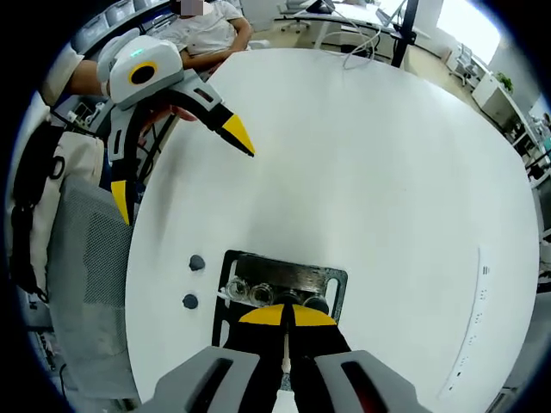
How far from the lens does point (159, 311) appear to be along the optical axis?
190mm

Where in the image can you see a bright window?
(457, 21)

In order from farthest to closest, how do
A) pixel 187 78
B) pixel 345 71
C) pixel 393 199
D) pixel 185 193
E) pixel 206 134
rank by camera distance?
pixel 345 71 → pixel 206 134 → pixel 185 193 → pixel 393 199 → pixel 187 78

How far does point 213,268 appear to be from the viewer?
20.0 cm

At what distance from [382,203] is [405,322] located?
156 millimetres

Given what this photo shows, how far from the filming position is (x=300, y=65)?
29.5 cm

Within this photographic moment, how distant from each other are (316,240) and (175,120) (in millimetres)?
1645

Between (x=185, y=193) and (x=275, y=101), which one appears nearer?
(x=185, y=193)

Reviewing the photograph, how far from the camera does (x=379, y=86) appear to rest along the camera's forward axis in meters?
0.265

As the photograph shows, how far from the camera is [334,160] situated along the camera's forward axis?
223mm

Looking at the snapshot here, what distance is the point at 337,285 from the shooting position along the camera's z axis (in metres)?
0.182

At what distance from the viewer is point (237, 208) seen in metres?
0.217

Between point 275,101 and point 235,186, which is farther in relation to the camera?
point 275,101

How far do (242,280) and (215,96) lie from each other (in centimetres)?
18.7

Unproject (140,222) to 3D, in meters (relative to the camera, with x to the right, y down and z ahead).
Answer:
(-0.230, 0.008, 0.228)

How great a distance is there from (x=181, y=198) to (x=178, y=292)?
0.131 metres

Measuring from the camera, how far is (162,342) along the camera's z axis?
0.176 metres

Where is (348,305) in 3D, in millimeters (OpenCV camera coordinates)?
(72, 98, 176)
